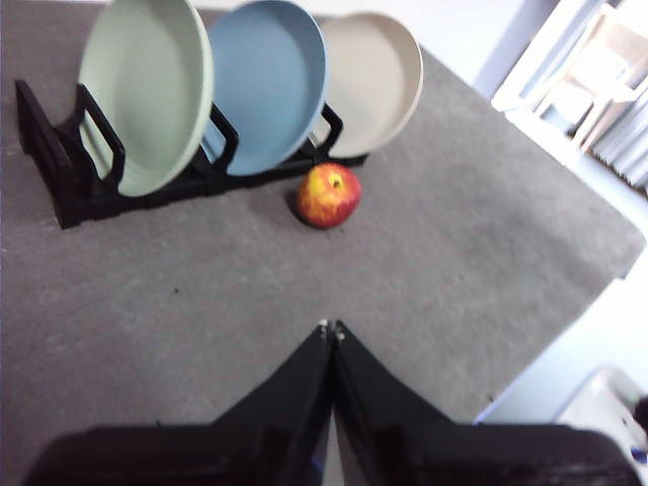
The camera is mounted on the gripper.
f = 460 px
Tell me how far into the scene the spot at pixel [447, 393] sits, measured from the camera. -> 46.7 cm
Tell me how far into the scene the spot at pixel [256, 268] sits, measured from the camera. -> 47.8 cm
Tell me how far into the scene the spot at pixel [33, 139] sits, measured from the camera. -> 44.0 cm
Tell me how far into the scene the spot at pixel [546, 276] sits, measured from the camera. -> 67.0 cm
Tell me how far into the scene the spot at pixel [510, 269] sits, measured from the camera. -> 64.9 cm
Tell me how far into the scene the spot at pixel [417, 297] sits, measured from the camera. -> 54.2 cm
